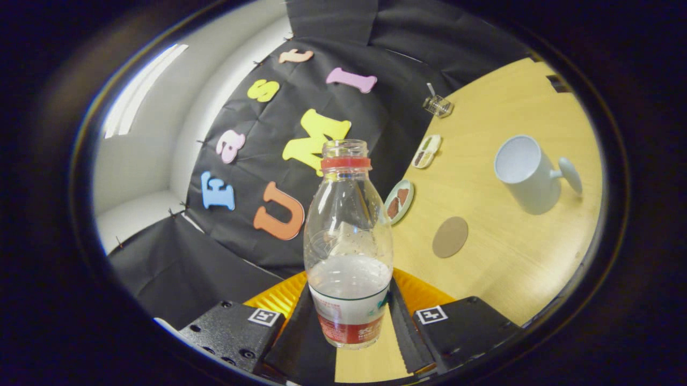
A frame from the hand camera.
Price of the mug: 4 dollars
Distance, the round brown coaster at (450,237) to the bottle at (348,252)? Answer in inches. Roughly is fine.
12 inches
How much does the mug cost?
The mug costs 4 dollars.
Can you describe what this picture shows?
A gripper holds a clear plastic bottle above a wooden table with a mug and a few small items, in front of a black cloth decorated with colorful letters.
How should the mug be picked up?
By its handle, keeping it upright.
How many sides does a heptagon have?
A heptagon has seven sides.
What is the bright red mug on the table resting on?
The mug is light blue, and it's on the wooden table.
